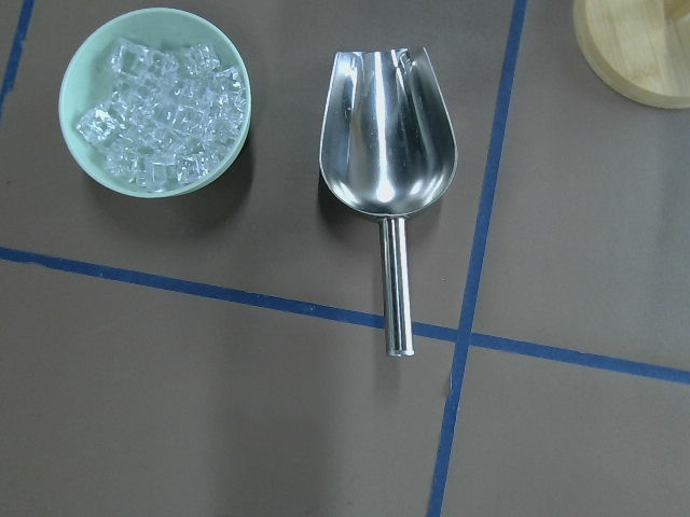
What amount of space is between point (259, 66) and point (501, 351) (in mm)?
296

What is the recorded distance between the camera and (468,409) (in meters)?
0.377

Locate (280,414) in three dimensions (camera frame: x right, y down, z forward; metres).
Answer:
(-0.050, 0.121, 0.382)

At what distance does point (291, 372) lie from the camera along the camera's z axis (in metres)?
0.384

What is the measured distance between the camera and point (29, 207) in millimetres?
402

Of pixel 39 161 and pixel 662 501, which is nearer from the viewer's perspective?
pixel 662 501

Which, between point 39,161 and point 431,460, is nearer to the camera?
point 431,460

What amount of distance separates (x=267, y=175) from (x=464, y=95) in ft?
0.551

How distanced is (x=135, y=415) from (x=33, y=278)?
0.137 m

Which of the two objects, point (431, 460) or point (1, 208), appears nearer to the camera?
point (431, 460)

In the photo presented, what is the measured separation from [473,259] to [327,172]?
0.132 meters

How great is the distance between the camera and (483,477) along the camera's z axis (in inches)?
14.68

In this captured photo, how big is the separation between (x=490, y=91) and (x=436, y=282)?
158mm

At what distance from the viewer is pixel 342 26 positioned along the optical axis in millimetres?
404

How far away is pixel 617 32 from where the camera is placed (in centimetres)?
38.3

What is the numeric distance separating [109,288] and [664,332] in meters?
0.430

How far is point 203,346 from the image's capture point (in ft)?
1.272

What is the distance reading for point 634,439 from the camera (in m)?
0.371

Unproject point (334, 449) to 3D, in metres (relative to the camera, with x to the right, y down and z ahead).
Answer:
(-0.009, 0.147, 0.378)

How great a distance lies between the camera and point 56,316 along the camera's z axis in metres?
0.394

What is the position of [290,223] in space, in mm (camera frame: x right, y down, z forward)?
(-44, -26, 393)
